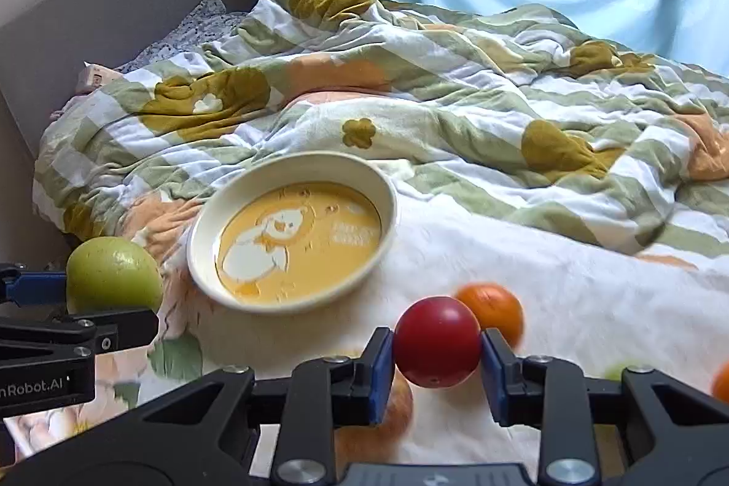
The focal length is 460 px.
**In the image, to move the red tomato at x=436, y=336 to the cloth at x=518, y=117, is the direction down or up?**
up

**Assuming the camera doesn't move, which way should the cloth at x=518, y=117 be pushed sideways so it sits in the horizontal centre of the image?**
left

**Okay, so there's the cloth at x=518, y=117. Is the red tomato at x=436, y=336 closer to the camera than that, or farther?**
closer

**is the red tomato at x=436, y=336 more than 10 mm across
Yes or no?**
yes

